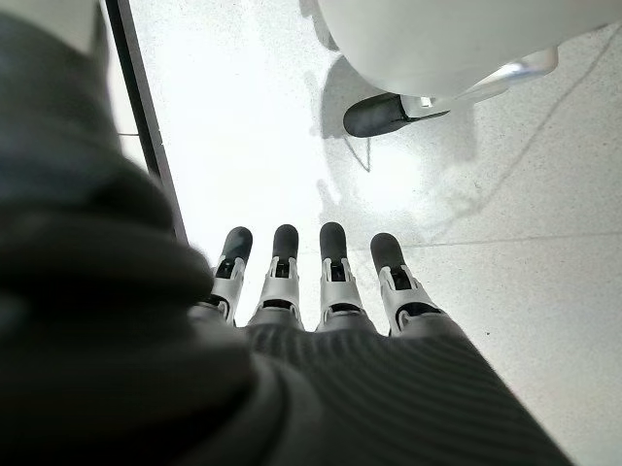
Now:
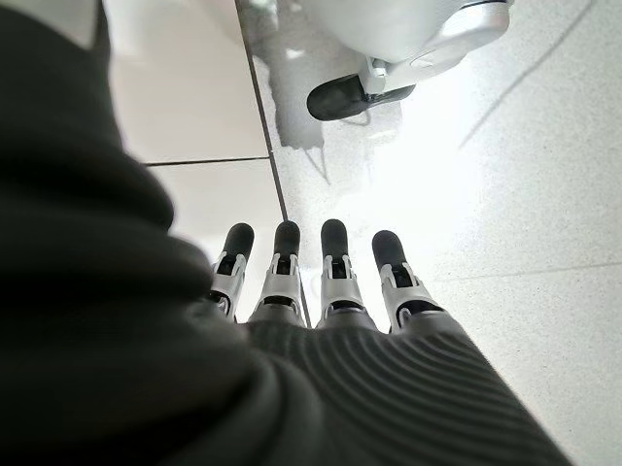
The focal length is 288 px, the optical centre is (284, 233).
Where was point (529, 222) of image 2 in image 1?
[371, 201]
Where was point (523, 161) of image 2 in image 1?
[365, 148]
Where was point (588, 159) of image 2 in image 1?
[417, 148]
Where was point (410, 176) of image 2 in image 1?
[278, 157]
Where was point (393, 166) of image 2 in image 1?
[264, 147]
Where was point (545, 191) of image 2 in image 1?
[383, 175]
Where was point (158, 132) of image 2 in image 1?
out of view
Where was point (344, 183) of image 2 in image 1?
[226, 160]
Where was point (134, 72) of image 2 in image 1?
out of view
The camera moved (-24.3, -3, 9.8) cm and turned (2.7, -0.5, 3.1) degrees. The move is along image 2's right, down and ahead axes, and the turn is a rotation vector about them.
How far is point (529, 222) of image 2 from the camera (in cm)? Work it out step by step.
Match in image 1: (371, 201)
Lens distortion: small
With the camera's turn undone = (371, 201) rotated by (-2.7, 0.5, -3.1) degrees = (372, 210)
Shift in x = 372 - 529 = -157 px
Pixels from centre = 372 - 284 = 88 px
Depth = (focal length × move right - pixels from centre × move ahead) / shift = (288 × (-24.3) - 88 × 9.8) / (-157) = (-6998.4 - 862.4) / (-157) = -7860.8 / (-157) = 50.1 cm
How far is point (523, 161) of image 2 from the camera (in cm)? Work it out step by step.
Match in image 1: (365, 148)
Lens distortion: small
With the camera's turn undone = (365, 148) rotated by (-2.7, 0.5, -3.1) degrees = (362, 158)
Shift in x = 362 - 523 = -161 px
Pixels from centre = 362 - 284 = 78 px
Depth = (focal length × move right - pixels from centre × move ahead) / shift = (288 × (-24.3) - 78 × 9.8) / (-161) = (-6998.4 - 764.4) / (-161) = -7762.8 / (-161) = 48.2 cm
